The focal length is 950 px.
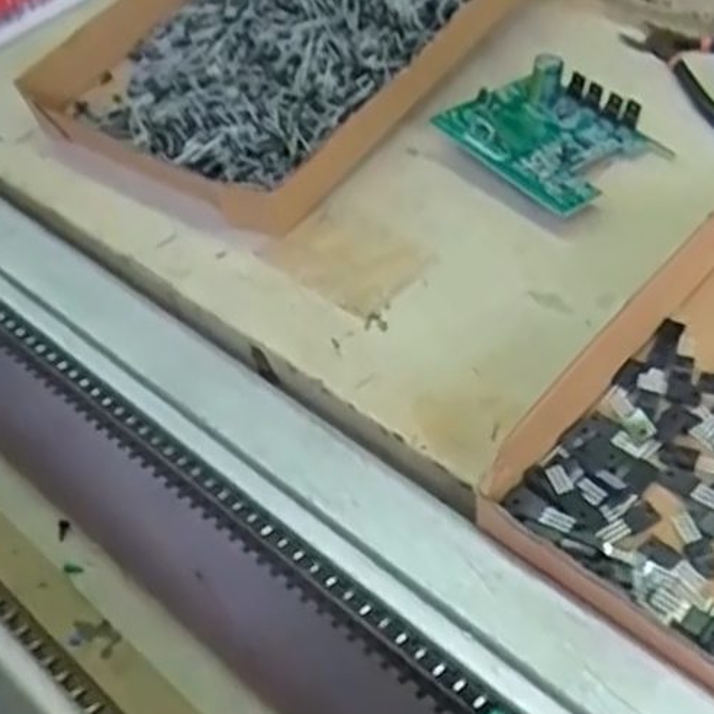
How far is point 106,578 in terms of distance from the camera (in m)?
0.532

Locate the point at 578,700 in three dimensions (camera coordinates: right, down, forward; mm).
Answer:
(76, 117, 322)

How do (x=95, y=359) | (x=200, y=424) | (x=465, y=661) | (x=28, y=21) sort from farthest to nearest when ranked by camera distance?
(x=28, y=21) → (x=95, y=359) → (x=200, y=424) → (x=465, y=661)

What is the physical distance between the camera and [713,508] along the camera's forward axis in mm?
379

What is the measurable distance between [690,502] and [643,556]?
0.033m

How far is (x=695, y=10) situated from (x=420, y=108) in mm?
215

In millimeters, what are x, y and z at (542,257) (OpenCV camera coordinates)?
(100, -54, 510)

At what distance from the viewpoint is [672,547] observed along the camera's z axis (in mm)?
372

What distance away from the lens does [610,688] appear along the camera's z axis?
0.324 metres

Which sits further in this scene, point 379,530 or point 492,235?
point 492,235

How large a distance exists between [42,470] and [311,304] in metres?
0.237

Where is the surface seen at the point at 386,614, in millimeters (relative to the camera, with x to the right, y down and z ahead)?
(12, 99, 366)

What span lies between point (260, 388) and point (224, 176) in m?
0.181

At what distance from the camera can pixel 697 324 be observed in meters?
0.440

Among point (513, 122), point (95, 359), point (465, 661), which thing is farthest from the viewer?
point (513, 122)

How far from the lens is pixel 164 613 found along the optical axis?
521 mm

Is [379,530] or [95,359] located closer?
[379,530]

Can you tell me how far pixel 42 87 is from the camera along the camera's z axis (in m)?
0.683

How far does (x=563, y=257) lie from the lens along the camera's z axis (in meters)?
0.507

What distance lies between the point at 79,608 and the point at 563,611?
275 millimetres

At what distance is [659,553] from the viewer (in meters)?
0.370

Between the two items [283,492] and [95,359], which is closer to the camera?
[283,492]

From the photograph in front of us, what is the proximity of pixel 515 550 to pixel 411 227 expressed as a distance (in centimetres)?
22.9
